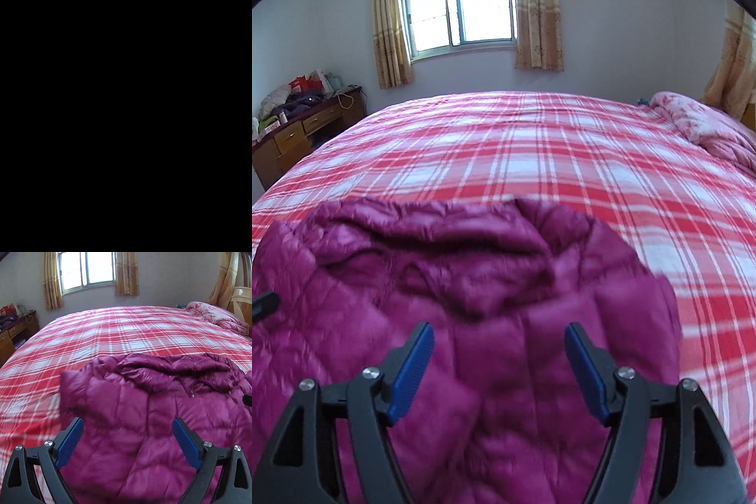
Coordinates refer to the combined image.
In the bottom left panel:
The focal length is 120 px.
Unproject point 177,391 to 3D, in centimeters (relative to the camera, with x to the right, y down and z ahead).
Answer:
(8.8, 2.3, 18.9)

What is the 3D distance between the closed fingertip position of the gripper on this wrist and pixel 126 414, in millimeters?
18

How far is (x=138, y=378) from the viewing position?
0.187 meters

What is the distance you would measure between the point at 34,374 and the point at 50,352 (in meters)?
0.125

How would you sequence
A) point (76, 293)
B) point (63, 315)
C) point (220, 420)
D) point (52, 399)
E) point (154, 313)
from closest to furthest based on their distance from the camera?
point (220, 420), point (52, 399), point (154, 313), point (76, 293), point (63, 315)

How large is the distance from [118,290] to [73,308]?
798 mm

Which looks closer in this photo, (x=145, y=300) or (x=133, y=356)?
(x=133, y=356)

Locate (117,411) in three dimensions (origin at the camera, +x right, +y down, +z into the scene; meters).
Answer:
(-0.011, 0.041, 0.142)

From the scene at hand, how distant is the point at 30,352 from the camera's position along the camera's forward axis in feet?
1.283

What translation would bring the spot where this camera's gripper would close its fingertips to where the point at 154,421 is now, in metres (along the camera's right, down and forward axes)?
(0.035, 0.012, 0.014)

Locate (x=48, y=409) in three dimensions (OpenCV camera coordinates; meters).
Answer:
(-0.148, 0.058, 0.185)

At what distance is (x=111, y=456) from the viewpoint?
0.107 m

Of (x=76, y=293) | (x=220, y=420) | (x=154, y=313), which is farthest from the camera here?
(x=76, y=293)

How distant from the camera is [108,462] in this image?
10.2cm

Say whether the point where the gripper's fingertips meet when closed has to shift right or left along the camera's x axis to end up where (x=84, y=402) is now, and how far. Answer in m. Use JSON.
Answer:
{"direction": "left", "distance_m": 0.053}

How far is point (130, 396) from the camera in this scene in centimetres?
16.4

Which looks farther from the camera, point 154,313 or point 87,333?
point 154,313

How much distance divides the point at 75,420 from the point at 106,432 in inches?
1.86

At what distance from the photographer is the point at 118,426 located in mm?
132

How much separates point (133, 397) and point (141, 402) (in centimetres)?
1.4

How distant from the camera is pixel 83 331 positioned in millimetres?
483

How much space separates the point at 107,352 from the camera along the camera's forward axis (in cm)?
31.5

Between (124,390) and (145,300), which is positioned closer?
(124,390)

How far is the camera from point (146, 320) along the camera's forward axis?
0.557m

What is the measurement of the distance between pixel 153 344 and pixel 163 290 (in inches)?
74.05

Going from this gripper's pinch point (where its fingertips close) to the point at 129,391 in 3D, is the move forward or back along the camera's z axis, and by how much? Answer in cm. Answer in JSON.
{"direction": "forward", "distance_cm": 4.2}

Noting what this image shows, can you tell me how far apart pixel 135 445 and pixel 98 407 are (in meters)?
0.062
